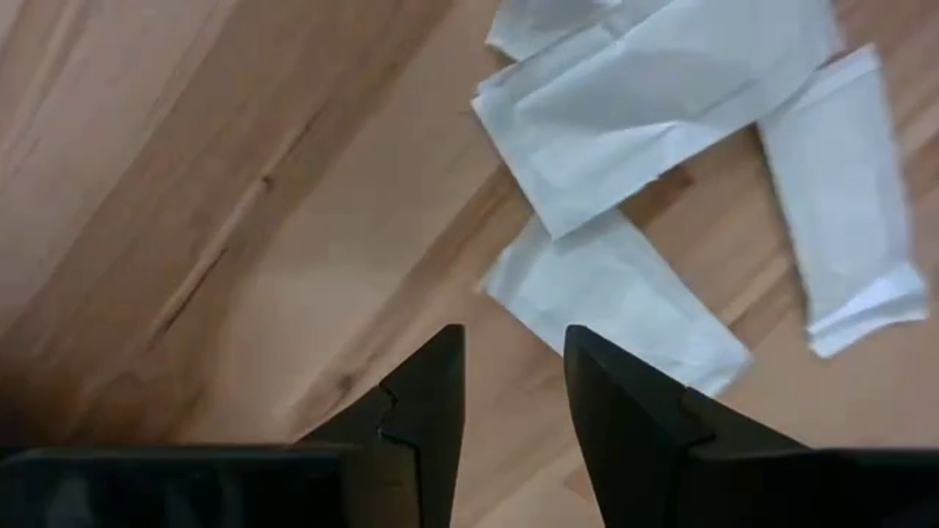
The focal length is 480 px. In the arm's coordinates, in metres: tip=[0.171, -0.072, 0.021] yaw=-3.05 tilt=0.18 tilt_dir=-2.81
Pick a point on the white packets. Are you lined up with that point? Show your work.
White packets: at (616, 299)
Spot straight below the gripper: (493, 308)
Offset right in the image: about 0.034 m
Offset up in the image: about 0.002 m
Image right, in the arm's axes = (cos(yaw), sin(yaw)) = (cos(-3.05), sin(-3.05)) = (-0.996, -0.091)
Image up, in the arm's axes = (-sin(yaw), cos(yaw)) = (0.091, -0.996)
Move = offset right * image right + offset up * image up = 0.034 * (-0.996, -0.091) + 0.002 * (0.091, -0.996) = (-0.034, -0.005) m
Goal = tip + move = (0.171, -0.072) + (-0.034, -0.005) = (0.137, -0.077) m
Length of the move = sqrt((-0.034)^2 + (-0.005)^2) = 0.034 m
Lined up (within 0.02 m)? 0.034 >= 0.02, so no
